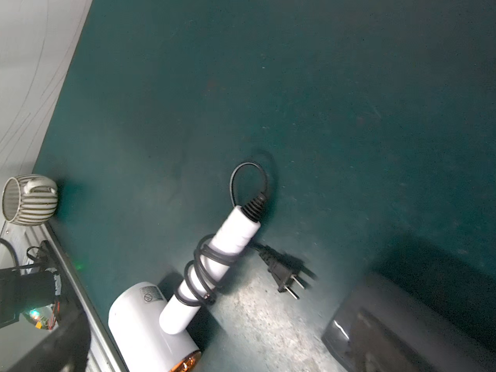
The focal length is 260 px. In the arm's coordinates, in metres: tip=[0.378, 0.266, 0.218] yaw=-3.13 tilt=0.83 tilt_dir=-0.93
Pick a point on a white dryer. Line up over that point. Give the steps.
White dryer: pixel (140, 321)
Where the gripper would land: (328, 264)
Error right in the picture ≈ -0.213 m
Error up in the picture ≈ -0.075 m
Picture right, in the arm's axes = (cos(yaw), sin(yaw)) = (cos(-3.13), sin(-3.13)) = (-1.000, -0.012)
Picture up, in the arm's axes = (-sin(yaw), cos(yaw)) = (0.012, -1.000)
Move = error right · picture right + error up · picture up = -0.213 · (-1.000, -0.012) + (-0.075) · (0.012, -1.000) = (0.212, 0.078) m
New position = tip + move = (0.378, 0.266) + (0.212, 0.078) = (0.590, 0.344) m
Length of the move = √(0.212² + 0.078²) = 0.226 m
Lined up before moving (within 0.02 m)? 0.226 ≥ 0.02, so no
